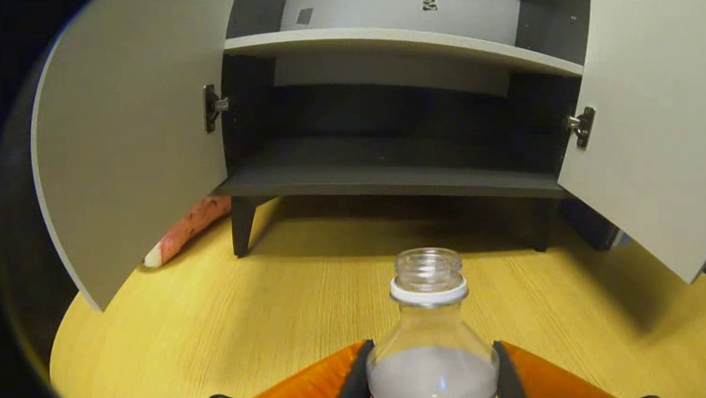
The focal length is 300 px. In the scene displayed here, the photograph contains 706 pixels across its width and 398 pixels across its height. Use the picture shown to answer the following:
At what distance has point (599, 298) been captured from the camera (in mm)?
253

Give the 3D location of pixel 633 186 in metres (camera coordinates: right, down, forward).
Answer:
(0.258, -0.022, 0.188)

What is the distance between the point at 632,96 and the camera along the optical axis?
183 millimetres

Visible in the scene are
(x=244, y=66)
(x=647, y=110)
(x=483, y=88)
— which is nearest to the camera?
(x=647, y=110)

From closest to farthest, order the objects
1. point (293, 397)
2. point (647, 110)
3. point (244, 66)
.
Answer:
point (293, 397) < point (647, 110) < point (244, 66)

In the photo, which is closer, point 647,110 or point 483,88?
point 647,110

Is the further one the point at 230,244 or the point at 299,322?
the point at 230,244

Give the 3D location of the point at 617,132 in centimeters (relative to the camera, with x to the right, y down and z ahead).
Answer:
(26.1, -8.9, 20.9)

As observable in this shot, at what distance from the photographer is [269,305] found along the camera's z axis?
31.2 cm

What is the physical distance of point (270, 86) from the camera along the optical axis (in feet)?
1.685

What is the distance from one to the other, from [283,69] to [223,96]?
0.252m

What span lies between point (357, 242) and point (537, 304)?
0.254 m

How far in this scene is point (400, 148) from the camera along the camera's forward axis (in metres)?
0.455

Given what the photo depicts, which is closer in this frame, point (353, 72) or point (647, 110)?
point (647, 110)

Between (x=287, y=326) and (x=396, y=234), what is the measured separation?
220 millimetres

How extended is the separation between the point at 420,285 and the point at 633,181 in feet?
0.847

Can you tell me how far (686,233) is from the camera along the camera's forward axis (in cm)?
12.1

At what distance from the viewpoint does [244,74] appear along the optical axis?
1.208ft

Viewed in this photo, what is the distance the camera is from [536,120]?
0.389 meters

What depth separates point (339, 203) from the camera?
52.5 cm

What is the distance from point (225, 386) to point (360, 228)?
0.311m

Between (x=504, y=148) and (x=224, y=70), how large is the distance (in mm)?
463

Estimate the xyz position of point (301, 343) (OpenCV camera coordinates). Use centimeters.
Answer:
(-5.9, 15.5, 26.0)
